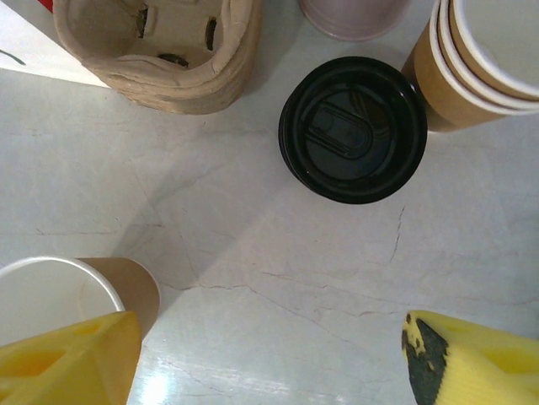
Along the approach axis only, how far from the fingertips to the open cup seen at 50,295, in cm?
10.3
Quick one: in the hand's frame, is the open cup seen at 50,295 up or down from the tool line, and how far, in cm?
8.1 down
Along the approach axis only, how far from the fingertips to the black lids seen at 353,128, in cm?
15.7
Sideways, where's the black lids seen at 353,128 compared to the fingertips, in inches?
2.3 right
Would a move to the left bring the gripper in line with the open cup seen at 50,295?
yes
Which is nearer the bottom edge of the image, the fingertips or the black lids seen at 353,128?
the fingertips
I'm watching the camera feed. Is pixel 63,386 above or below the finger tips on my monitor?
below
